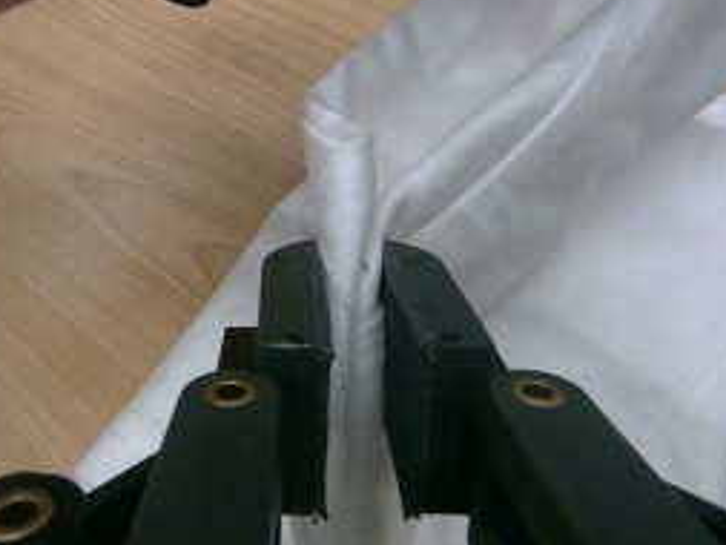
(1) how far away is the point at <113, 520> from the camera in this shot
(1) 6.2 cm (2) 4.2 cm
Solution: 1
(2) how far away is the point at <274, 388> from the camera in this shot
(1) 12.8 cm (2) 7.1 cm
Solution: 2
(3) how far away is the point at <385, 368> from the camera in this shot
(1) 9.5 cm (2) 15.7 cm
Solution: 1
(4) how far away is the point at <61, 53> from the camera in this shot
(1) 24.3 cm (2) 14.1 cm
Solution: 1
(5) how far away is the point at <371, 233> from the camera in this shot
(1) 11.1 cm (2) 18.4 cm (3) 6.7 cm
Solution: 1
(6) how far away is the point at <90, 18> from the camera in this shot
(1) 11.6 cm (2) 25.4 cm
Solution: 2
